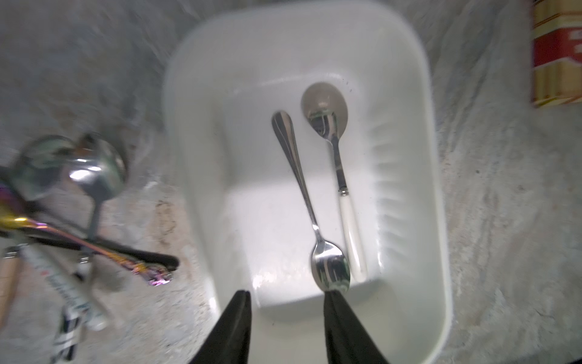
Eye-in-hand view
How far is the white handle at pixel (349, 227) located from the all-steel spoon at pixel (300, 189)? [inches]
Around 2.3 inches.

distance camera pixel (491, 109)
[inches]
Somewhere near 8.0 inches.

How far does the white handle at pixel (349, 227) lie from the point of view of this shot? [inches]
I'd say 7.6 inches.

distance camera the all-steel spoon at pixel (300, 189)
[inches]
Looks like 7.4 inches.

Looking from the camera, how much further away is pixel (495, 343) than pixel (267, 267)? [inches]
By about 1.6 inches.

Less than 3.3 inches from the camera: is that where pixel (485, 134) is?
nope

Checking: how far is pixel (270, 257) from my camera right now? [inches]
About 7.5 inches from the camera.

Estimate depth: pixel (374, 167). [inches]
The camera is 7.6 inches from pixel (374, 167).

